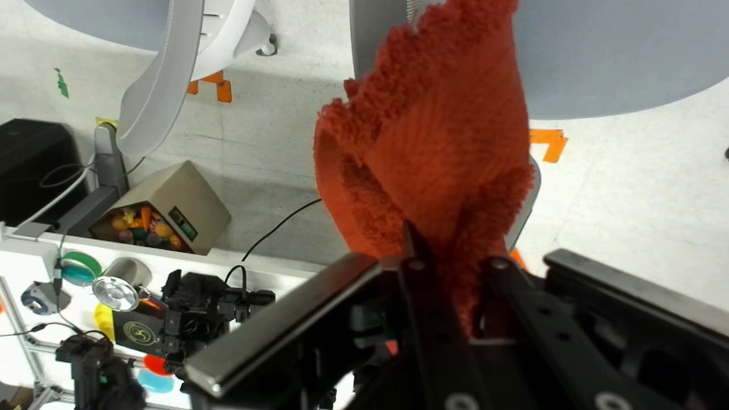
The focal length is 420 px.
I want to know how far the surface at (51, 42) is from the surface at (226, 107). Reply in plain English. Estimated: 0.58m.
What's the distance to the surface at (51, 42) from the camera position? Reply in plain English. 1.33m or so.
how far away is the surface at (226, 107) from the camera in this shot
Reply in plain English. About 1.37m from the camera.
How far is the surface at (177, 172) from me, looking through this camera? Reply in plain English. Depth: 1.42m.
